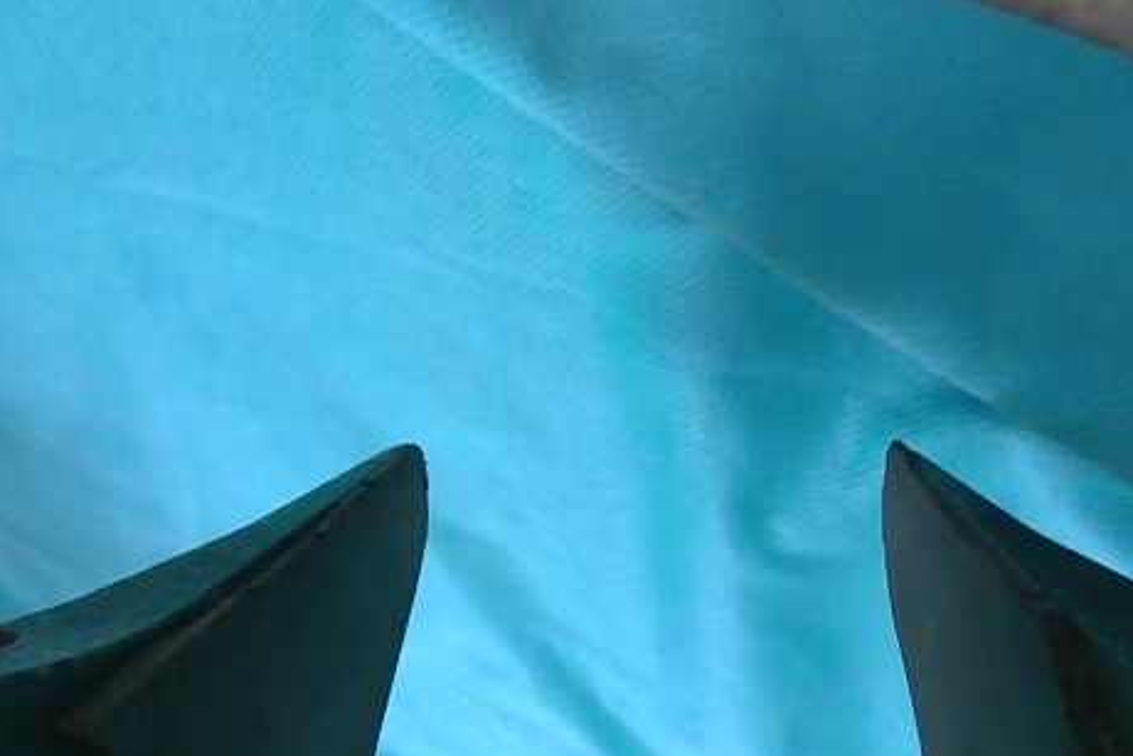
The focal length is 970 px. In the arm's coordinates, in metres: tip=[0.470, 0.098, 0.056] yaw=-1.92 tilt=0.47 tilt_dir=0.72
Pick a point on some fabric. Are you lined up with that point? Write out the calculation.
Fabric: at (323, 131)
Where the gripper would land: (732, 346)
Offset right in the picture ≈ -0.086 m
Offset up in the picture ≈ 0.025 m
Picture right, in the arm's axes = (cos(yaw), sin(yaw)) = (cos(-1.92), sin(-1.92)) = (-0.342, -0.940)
Picture up, in the arm's axes = (-sin(yaw), cos(yaw)) = (0.940, -0.342)
Move = offset right * picture right + offset up * picture up = -0.086 * (-0.342, -0.940) + 0.025 * (0.940, -0.342) = (0.053, 0.072) m
New position = tip + move = (0.470, 0.098) + (0.053, 0.072) = (0.523, 0.170) m
Distance to move = sqrt(0.053^2 + 0.072^2) = 0.089 m
Lined up (within 0.02 m)? 0.089 >= 0.02, so no
